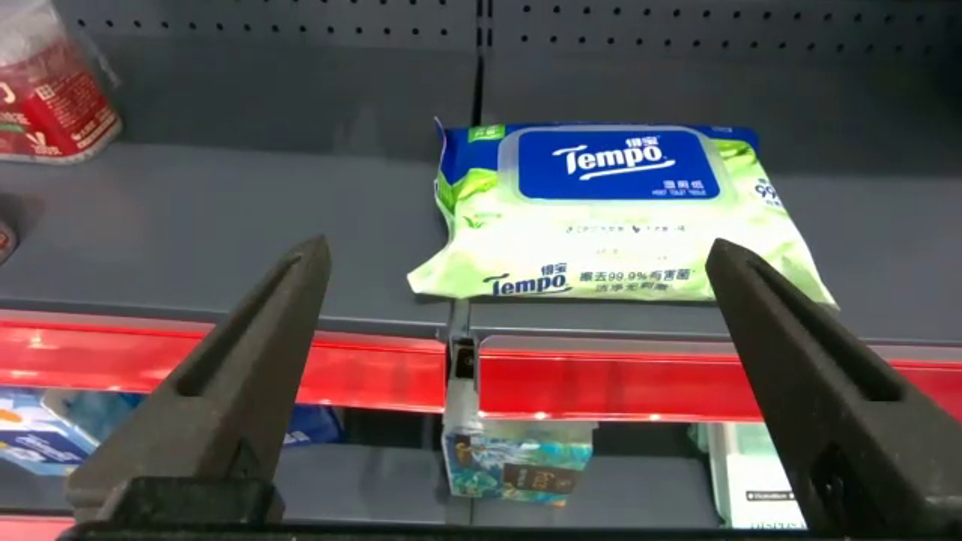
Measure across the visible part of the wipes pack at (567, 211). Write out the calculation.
Real span ≈ 16.8 cm
Edges: (440, 210), (786, 214)
Span in the image = √((786 - 440)² + (214 - 210)²) = 346 px
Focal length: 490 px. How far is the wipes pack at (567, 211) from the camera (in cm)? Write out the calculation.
Distance from the camera = focal length · real span / span in the image = 490 · 16.8 / 346 = 23.8 cm
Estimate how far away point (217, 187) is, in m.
0.314
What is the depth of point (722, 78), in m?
0.397
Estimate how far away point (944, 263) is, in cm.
27.4
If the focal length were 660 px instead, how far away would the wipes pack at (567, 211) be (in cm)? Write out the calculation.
Distance from the camera = focal length · real span / span in the image = 660 · 16.8 / 346 = 32.0 cm
